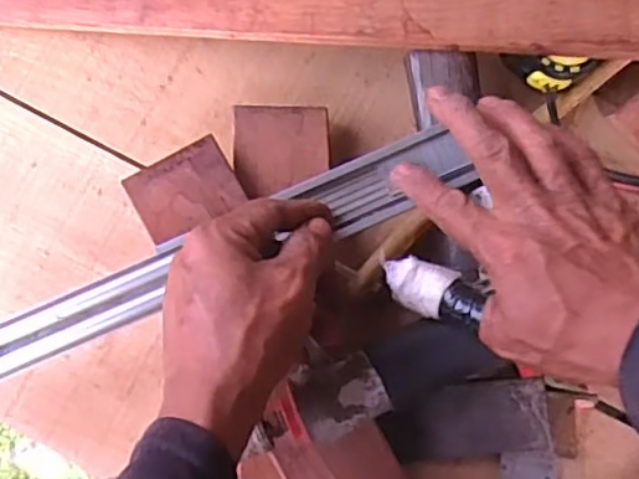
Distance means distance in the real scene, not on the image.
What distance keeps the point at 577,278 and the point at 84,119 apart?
0.347 m

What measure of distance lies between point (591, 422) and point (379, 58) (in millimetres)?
284

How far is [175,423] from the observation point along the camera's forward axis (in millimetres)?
323

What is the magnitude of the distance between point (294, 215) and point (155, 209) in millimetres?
99

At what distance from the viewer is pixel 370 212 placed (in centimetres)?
44.8

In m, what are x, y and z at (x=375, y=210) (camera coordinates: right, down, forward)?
(0.034, -0.018, 0.448)

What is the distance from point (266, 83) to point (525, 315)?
0.821 feet

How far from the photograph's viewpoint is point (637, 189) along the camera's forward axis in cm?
51.4

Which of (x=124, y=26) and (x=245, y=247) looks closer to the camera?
(x=245, y=247)

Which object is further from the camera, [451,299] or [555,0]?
[555,0]

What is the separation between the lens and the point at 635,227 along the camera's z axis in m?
0.384

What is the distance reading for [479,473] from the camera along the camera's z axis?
49.0 centimetres

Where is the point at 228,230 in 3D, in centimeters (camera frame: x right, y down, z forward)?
(-4.6, -0.5, 37.3)

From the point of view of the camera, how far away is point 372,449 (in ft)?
1.505

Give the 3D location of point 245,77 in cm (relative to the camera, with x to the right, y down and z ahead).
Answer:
(-5.3, -11.6, 52.1)

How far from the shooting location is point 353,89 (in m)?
0.521

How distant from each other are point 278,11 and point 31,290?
25.4 centimetres

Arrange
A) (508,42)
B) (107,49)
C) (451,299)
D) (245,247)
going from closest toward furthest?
(245,247) < (451,299) < (508,42) < (107,49)

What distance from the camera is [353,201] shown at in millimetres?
448

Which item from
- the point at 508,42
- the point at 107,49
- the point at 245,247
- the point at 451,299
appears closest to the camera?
the point at 245,247

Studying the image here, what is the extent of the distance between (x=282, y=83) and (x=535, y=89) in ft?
0.574

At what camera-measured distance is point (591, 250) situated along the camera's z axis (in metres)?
0.374
